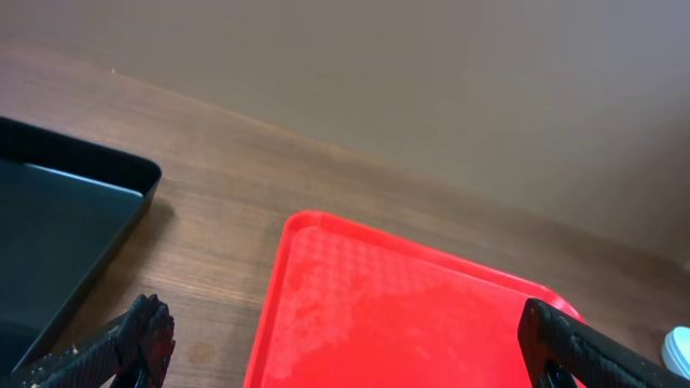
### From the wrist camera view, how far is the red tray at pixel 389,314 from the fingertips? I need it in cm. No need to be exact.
27 centimeters

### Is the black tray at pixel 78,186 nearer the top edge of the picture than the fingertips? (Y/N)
Y

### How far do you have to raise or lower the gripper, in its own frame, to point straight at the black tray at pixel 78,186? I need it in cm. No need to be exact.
6 centimeters down

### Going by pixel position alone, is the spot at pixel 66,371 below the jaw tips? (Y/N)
Y

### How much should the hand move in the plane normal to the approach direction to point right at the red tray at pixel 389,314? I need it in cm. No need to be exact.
4 centimeters right, then 19 centimeters down

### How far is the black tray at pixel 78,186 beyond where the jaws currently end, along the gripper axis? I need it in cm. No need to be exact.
23 centimeters

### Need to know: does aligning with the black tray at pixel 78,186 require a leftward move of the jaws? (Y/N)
Y

